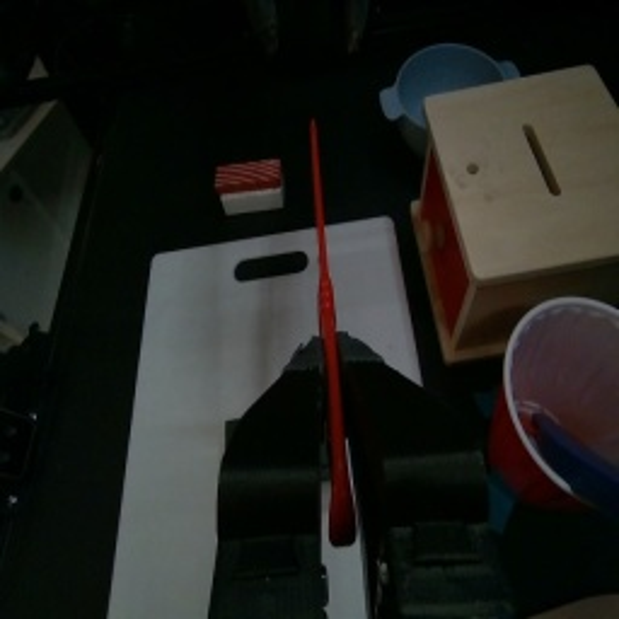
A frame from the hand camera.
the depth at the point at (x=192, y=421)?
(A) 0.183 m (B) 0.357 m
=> B
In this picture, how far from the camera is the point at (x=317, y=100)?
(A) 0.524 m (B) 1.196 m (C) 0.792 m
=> A
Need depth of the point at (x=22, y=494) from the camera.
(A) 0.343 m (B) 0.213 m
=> A
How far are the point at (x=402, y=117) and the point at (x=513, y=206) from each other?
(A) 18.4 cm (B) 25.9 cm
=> A
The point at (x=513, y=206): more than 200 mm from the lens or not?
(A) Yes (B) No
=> A
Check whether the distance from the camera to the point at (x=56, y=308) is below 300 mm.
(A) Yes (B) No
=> B
